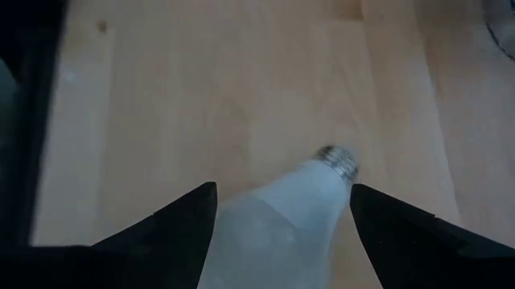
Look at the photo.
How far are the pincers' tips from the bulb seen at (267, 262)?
roughly 5 centimetres
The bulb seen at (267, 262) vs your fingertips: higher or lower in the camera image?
lower
